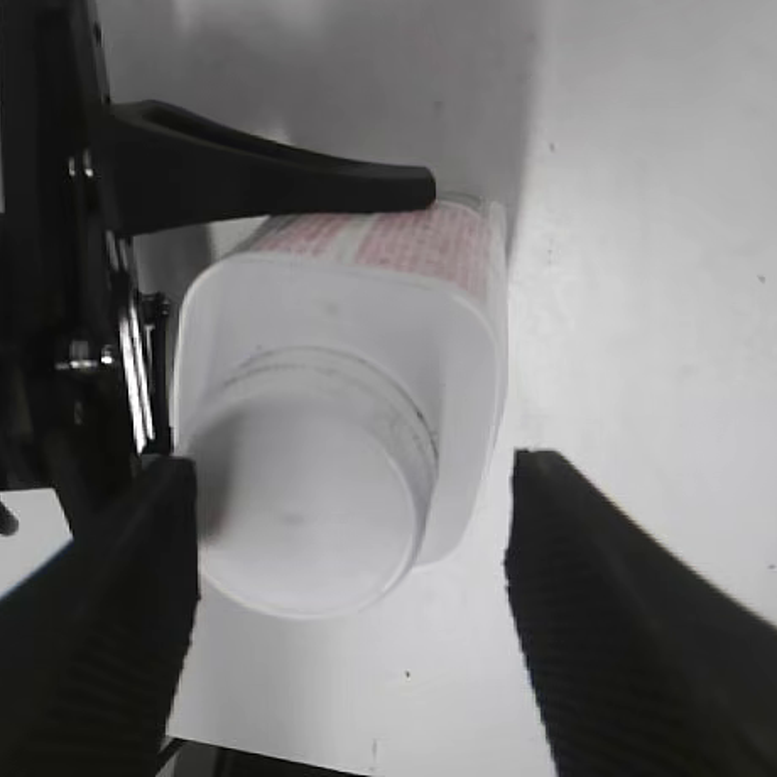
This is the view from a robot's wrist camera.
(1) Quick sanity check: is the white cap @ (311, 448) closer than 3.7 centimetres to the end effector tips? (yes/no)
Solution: Yes
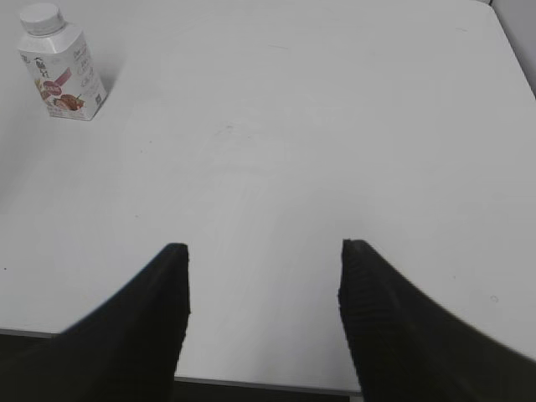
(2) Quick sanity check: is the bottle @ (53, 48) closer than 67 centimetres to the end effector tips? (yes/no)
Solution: Yes
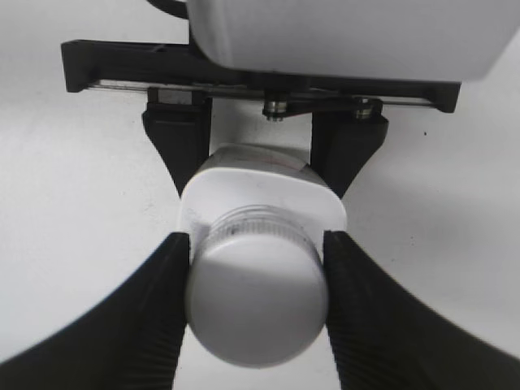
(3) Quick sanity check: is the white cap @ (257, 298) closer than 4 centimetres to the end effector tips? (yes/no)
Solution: Yes
